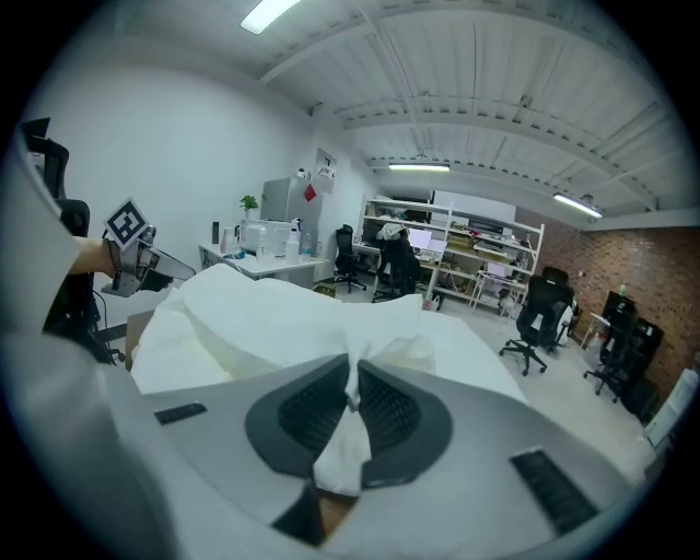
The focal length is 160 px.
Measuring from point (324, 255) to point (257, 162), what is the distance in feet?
5.498

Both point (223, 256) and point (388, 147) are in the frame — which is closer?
point (223, 256)

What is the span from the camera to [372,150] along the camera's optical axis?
302.1 cm

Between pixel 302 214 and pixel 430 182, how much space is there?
10.842ft

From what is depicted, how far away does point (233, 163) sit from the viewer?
4.182ft

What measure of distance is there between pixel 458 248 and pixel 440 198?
101.72 inches

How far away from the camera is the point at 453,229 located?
2889mm

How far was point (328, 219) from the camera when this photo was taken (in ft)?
8.461

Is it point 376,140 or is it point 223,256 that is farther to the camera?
point 376,140

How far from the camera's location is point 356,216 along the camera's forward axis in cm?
360.5

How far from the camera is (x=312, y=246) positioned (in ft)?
6.403

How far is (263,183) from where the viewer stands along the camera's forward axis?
5.394ft

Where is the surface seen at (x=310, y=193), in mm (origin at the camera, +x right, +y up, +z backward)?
(-468, 934, -1654)

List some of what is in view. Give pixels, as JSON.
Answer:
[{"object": "cloth", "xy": [343, 438]}]

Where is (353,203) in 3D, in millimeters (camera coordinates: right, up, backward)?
(25, 1619, -3401)

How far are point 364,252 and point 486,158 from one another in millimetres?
3129

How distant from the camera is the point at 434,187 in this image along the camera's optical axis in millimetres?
3341

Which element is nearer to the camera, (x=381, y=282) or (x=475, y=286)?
(x=381, y=282)
